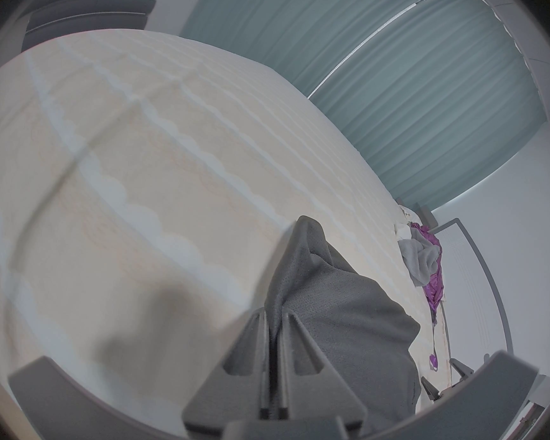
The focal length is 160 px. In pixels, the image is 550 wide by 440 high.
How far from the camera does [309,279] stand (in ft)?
0.404

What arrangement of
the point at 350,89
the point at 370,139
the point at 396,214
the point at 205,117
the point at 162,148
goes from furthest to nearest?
the point at 370,139 > the point at 350,89 > the point at 396,214 > the point at 205,117 > the point at 162,148

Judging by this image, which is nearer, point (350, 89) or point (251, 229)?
point (251, 229)

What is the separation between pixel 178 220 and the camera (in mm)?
92

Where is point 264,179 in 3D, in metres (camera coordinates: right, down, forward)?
(-0.011, -0.042, 0.167)

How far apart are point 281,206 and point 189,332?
0.416 ft

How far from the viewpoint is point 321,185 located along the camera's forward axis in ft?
0.830

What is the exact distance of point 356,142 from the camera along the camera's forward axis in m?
1.333

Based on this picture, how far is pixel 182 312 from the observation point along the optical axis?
0.223 feet

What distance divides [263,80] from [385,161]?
138.4cm

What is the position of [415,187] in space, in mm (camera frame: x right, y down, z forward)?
(1442, -353, 1366)

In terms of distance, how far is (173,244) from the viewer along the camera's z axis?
0.083m

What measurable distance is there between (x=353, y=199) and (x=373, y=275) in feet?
0.554

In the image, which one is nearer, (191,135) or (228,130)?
(191,135)

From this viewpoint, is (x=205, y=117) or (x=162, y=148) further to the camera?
(x=205, y=117)

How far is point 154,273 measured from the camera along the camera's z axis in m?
0.069

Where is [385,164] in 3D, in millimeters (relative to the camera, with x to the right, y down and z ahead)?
(1046, -534, 1359)

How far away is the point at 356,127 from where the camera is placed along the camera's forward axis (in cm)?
125.4

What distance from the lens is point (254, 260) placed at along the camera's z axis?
11.2cm

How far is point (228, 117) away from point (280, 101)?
12.03 inches

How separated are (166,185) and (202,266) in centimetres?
5.9

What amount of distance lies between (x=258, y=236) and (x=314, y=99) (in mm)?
1555

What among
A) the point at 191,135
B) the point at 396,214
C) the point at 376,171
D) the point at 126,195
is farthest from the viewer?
the point at 376,171
